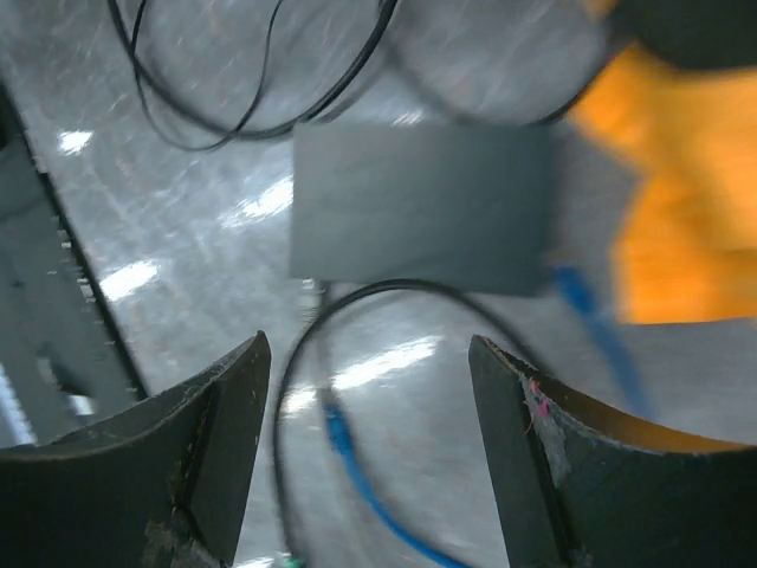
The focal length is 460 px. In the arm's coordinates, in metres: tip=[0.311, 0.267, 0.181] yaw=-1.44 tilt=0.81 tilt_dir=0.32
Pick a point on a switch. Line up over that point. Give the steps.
Switch: pixel (420, 220)
Going straight down, the gripper lands at: (420, 297)
Offset right in the image ≈ 0.003 m
Offset up in the image ≈ 0.050 m
Image right, in the arm's axes = (cos(yaw), sin(yaw)) = (cos(-1.44), sin(-1.44)) = (0.130, -0.991)
Image up, in the arm's axes = (-sin(yaw), cos(yaw)) = (0.991, 0.130)
Move = offset right * image right + offset up * image up = 0.003 * (0.130, -0.991) + 0.050 * (0.991, 0.130) = (0.050, 0.004) m
Goal = tip + move = (0.311, 0.267) + (0.050, 0.004) = (0.361, 0.271) m
Distance to move = sqrt(0.050^2 + 0.004^2) = 0.050 m
Lined up to begin with (within 0.02 m)? 0.050 >= 0.02, so no
